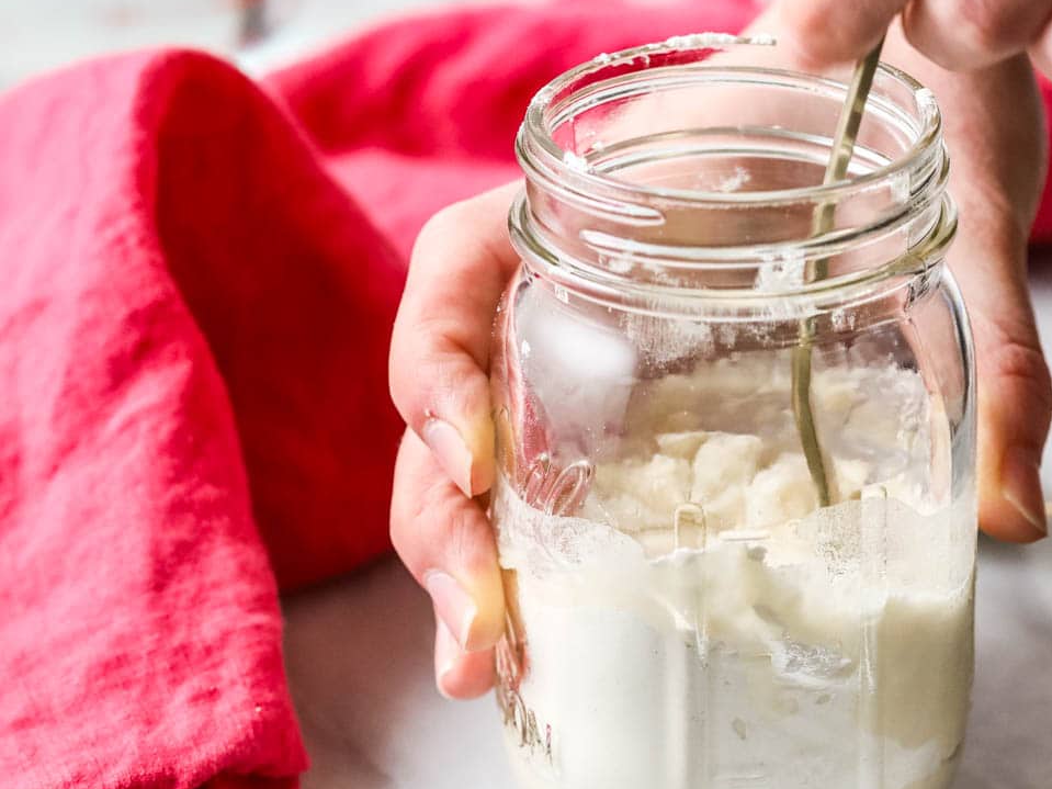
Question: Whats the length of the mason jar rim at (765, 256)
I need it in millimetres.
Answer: Based on the photo, the length of the mason jar rim at (765, 256) is estimated at 66 mm.

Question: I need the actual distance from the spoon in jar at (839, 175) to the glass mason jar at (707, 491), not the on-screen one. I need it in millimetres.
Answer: The actual distance between the spoon in jar at (839, 175) and the glass mason jar at (707, 491) is close to 57 mm.

